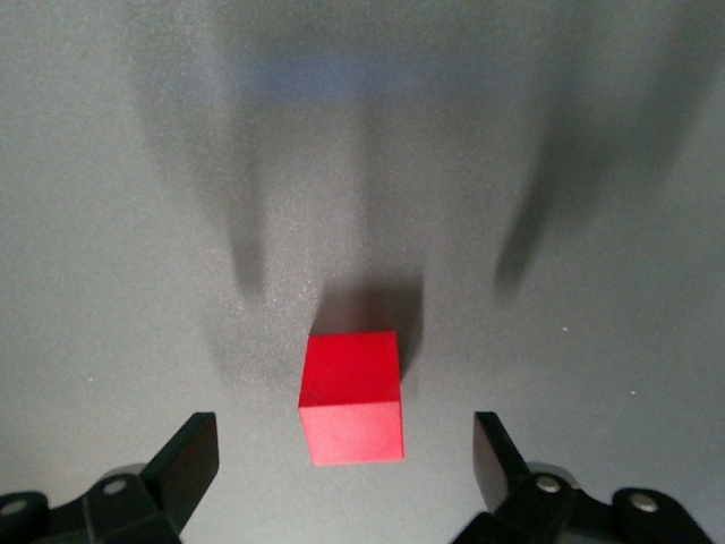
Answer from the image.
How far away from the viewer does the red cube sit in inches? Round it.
6 inches.
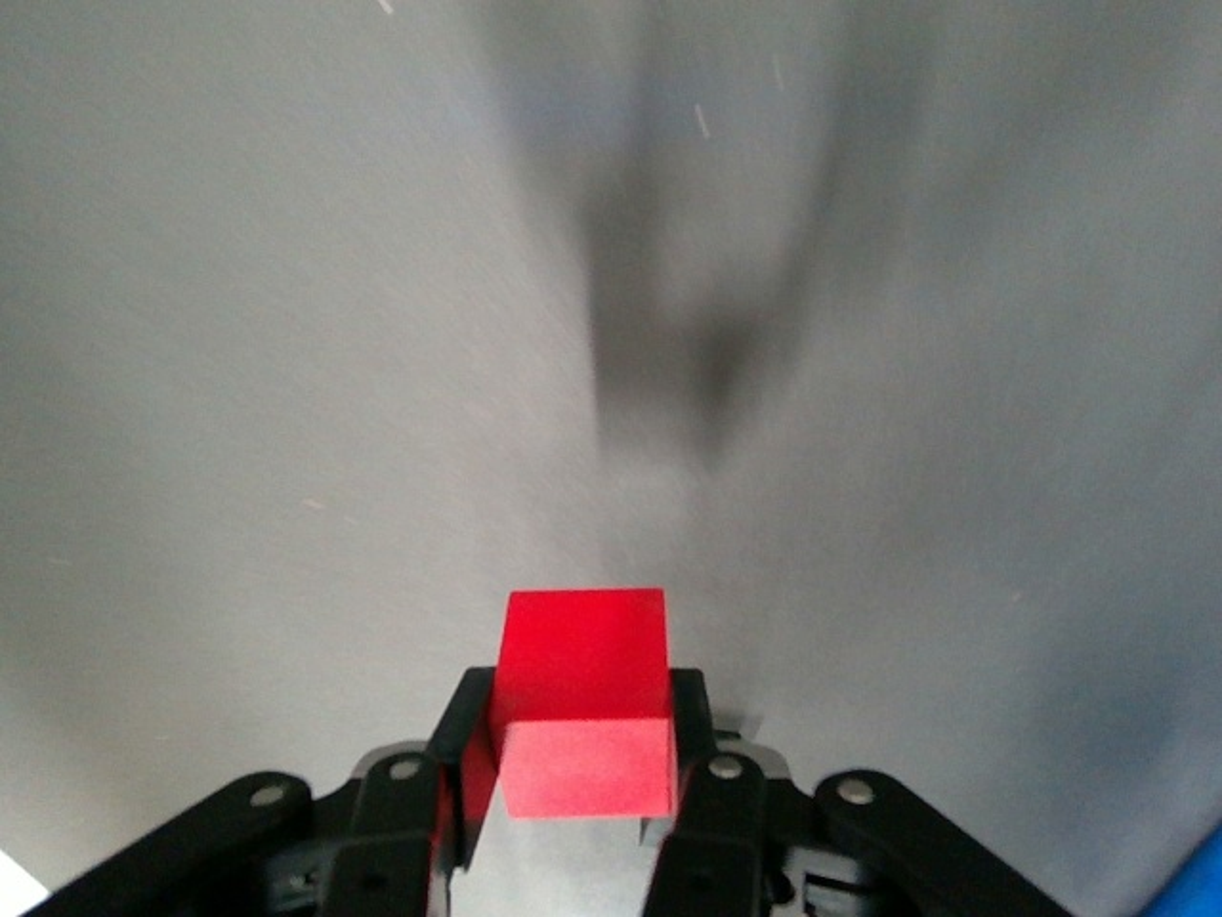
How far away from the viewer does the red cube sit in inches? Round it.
5 inches.
